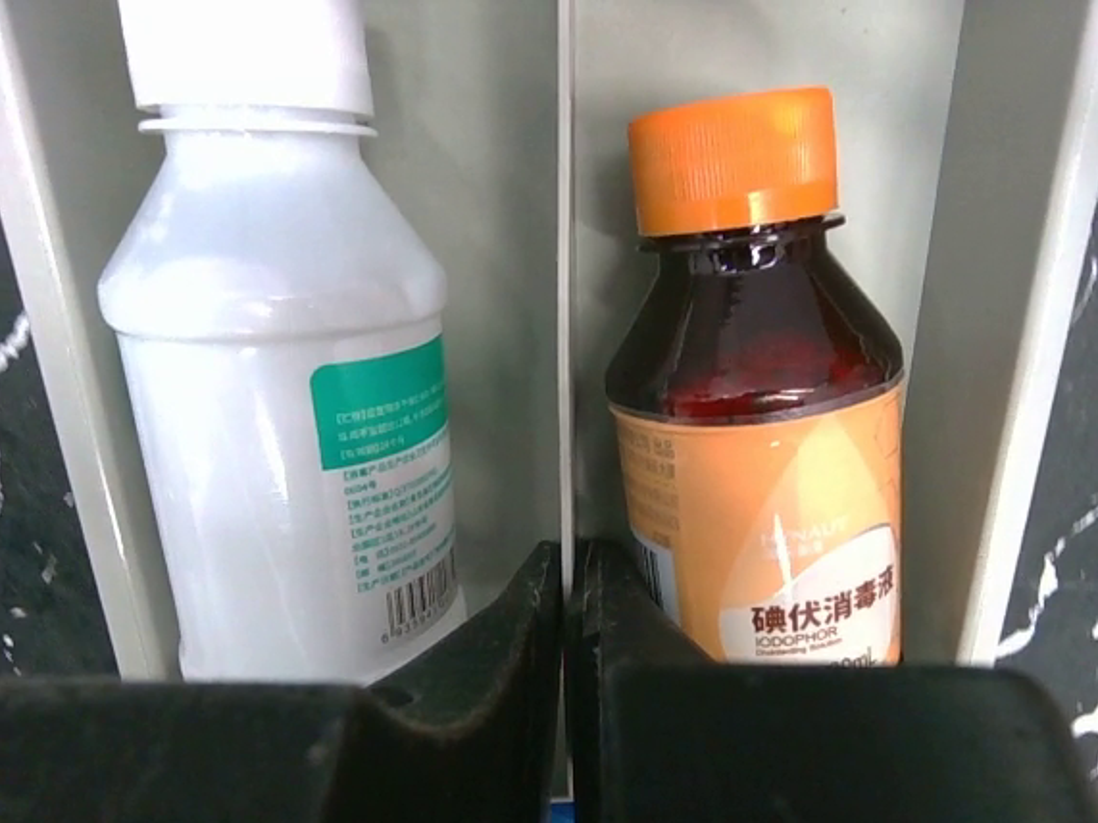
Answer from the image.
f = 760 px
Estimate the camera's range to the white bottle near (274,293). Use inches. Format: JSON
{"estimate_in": 3.7}

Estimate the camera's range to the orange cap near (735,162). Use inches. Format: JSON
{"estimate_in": 4.0}

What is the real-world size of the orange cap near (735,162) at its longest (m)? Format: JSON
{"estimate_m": 0.029}

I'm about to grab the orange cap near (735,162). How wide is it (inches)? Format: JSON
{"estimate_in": 0.7}

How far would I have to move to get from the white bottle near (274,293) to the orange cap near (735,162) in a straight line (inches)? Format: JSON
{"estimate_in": 2.5}

